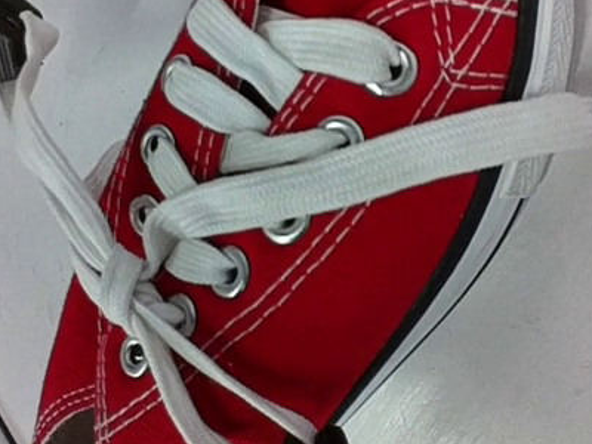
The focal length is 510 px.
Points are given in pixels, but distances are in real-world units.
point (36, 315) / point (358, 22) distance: 22 centimeters
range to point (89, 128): 20 centimeters
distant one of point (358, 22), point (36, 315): point (36, 315)
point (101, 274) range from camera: 10 centimeters
